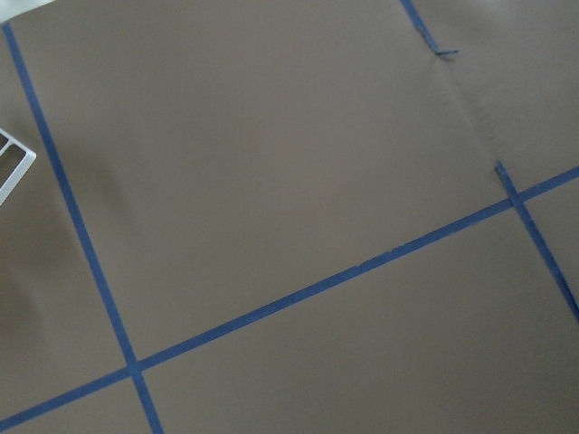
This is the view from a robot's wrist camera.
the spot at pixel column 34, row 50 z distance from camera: 44.3 centimetres
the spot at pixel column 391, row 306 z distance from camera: 39.6 centimetres
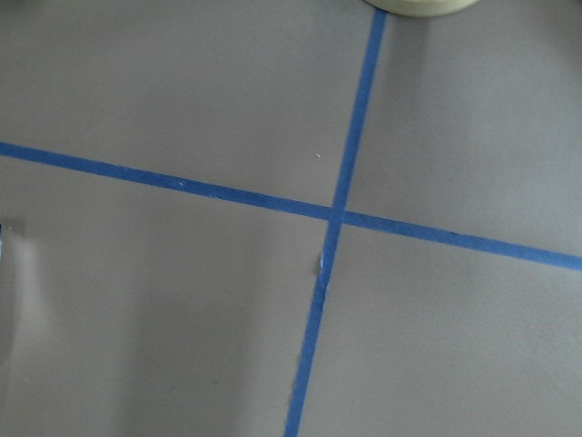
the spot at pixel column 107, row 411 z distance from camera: 33.8 centimetres
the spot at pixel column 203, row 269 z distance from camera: 34.1 centimetres
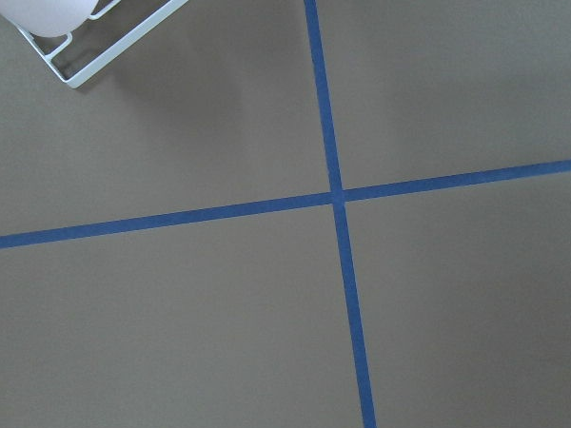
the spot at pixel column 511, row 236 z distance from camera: 35.7 centimetres
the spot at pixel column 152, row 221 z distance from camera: 35.9 centimetres
